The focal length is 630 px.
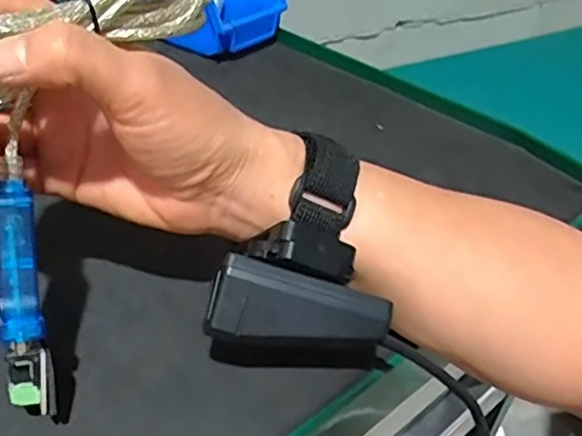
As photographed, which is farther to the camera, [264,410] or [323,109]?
[323,109]

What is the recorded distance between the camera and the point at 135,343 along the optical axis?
0.280 m

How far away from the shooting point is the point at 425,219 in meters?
0.278

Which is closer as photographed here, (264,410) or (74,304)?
(264,410)

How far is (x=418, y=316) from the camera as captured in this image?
27.9cm

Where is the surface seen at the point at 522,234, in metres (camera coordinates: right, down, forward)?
(0.101, 0.007, 0.286)

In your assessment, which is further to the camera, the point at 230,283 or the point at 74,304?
the point at 74,304

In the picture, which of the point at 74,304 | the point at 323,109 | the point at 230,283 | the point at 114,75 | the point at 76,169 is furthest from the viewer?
the point at 323,109

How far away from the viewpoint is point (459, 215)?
288 mm

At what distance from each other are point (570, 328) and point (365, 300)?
0.094m

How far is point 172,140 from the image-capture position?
0.228 m

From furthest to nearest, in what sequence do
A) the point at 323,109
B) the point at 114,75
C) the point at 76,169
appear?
the point at 323,109
the point at 76,169
the point at 114,75

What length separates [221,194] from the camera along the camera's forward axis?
258 millimetres

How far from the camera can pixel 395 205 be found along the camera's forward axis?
0.275m

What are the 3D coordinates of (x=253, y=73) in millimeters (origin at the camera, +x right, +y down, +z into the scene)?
(-34, -131, 572)

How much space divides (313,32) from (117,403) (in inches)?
29.08

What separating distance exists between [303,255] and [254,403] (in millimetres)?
66

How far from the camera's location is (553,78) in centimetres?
111.6

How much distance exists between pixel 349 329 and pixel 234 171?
0.077m

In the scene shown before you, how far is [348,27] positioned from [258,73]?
1.266 ft

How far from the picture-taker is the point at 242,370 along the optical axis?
0.893ft

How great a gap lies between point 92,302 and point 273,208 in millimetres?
106

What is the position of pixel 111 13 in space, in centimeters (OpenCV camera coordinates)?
(-6.7, -7.6, 23.0)
